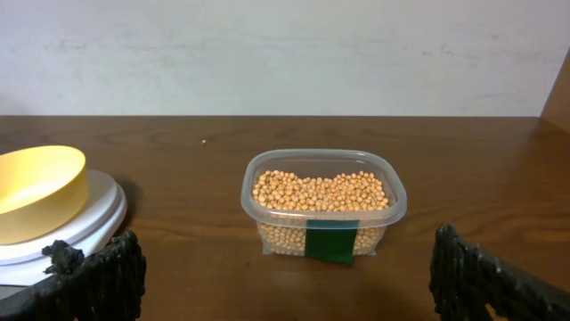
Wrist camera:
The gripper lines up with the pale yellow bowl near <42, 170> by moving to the left.
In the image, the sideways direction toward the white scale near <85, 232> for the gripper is left.
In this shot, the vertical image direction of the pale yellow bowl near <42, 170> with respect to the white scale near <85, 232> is up.
